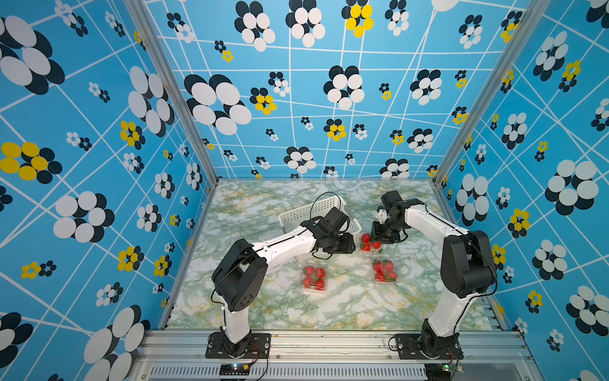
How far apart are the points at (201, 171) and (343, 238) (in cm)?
79.7
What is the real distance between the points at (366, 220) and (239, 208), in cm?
60.1
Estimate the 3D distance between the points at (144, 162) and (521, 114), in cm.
124.9
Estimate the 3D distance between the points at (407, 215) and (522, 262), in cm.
44.8
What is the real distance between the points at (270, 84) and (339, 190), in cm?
57.3
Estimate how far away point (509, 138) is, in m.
0.82
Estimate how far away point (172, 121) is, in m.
0.92
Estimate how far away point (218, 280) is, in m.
0.50
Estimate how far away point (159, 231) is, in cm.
83.5
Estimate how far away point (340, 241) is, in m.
0.77
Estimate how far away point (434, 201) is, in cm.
114.8
